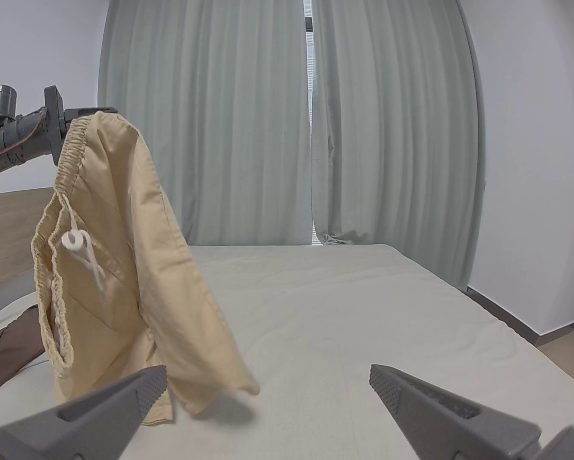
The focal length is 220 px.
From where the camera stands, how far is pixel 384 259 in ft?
3.878

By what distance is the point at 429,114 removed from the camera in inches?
51.22

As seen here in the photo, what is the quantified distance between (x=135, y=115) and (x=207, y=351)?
1686 millimetres

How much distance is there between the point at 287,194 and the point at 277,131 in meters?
0.401

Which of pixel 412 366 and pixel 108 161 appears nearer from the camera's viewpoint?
pixel 108 161

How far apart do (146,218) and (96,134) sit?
0.128 metres

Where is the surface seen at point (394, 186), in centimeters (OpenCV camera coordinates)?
(73.8, -30.9, 143.7)

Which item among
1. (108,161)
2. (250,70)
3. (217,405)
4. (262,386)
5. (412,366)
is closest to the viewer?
(108,161)

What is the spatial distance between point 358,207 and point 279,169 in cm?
56.8

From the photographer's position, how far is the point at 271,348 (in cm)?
47.1

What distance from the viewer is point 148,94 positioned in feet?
4.019

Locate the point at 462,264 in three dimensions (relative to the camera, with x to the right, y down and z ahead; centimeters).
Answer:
(143.9, 23.5, 151.0)

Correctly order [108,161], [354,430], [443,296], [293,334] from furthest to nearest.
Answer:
1. [443,296]
2. [293,334]
3. [354,430]
4. [108,161]

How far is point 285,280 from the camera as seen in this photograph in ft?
2.878

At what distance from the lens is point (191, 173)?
1.384m

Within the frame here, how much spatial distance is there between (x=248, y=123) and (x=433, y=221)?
4.687ft

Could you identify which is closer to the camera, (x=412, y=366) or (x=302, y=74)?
(x=412, y=366)

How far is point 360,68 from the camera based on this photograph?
123.1 centimetres

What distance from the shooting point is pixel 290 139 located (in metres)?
1.350

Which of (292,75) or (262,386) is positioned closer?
(262,386)

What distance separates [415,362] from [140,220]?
594 mm

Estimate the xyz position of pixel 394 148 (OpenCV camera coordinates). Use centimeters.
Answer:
(72.5, -55.3, 137.6)

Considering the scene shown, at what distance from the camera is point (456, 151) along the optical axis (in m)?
1.343
